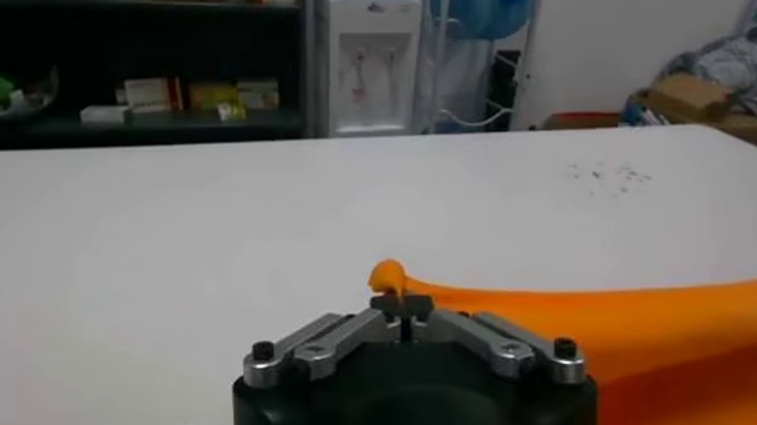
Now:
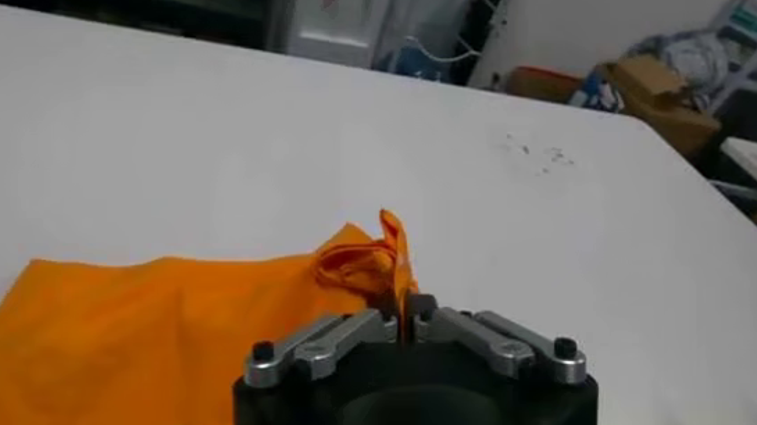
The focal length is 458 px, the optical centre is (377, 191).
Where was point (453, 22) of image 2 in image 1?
[478, 89]
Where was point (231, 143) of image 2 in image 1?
[309, 223]
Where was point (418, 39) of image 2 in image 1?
[449, 111]
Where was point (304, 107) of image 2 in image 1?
[368, 179]
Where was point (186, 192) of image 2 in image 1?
[278, 274]
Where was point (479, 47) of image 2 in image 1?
[509, 104]
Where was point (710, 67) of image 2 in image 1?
[751, 69]
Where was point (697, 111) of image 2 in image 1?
[753, 115]
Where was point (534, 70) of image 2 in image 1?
[568, 114]
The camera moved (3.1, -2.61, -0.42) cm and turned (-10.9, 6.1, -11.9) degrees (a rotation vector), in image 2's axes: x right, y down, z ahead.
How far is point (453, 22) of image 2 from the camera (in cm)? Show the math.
Same point in image 1: (478, 89)
Lens distortion: small
With the camera's turn undone = (478, 89) rotated by (10.9, -6.1, 11.9) degrees = (461, 16)
Disparity in x = 461 − 453 = 8 px, too small to triangulate
Estimated depth ≈ 195.3 cm
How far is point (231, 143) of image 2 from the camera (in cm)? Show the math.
Same point in image 1: (309, 223)
Lens distortion: small
With the camera's turn undone = (309, 223) rotated by (10.9, -6.1, 11.9) degrees = (261, 115)
Disparity in x = 261 − 231 = 30 px
Pixels from centre = 261 − 377 = -116 px
Depth = (focal length × move right − pixels from centre × move ahead) / disparity = (458 × 3.1 − (-116) × (-0.42)) / 30 = (1419.8 − 48.72) / 30 = 1371.08 / 30 = 45.7 cm
